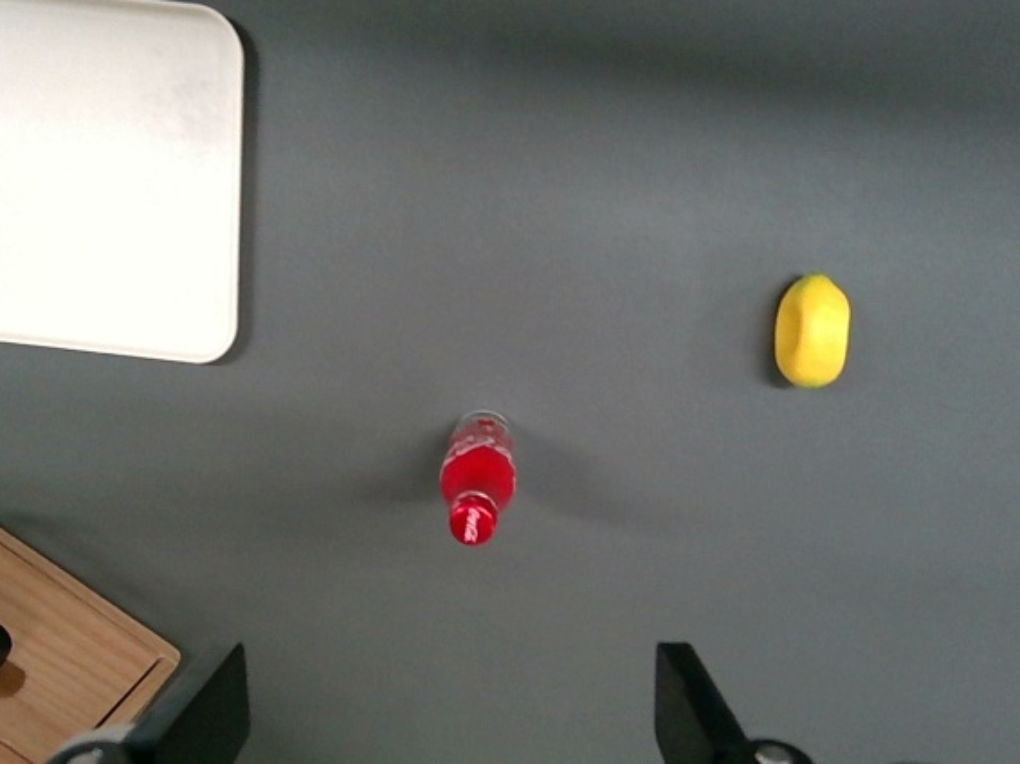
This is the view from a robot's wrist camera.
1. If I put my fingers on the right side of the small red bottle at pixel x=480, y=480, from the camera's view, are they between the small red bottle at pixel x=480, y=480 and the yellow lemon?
yes
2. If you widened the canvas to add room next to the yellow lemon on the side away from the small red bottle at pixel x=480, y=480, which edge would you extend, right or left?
right
